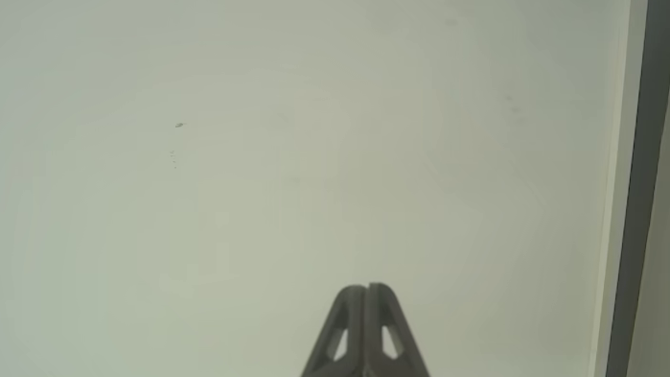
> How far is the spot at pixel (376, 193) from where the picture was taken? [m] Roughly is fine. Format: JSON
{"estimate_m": 0.36}
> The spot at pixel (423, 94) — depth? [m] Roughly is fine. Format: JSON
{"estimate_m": 0.36}
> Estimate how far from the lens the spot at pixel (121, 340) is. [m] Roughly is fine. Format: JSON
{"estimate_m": 0.36}
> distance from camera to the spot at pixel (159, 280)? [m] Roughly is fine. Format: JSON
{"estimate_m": 0.36}
